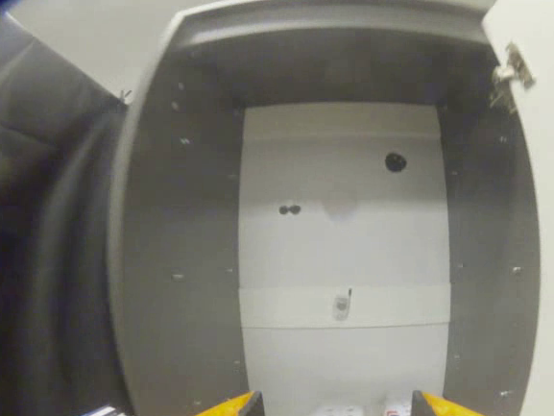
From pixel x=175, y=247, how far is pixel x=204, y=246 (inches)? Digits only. 2.9
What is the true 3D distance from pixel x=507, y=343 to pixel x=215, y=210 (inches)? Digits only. 15.7
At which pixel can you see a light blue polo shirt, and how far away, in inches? not in frame
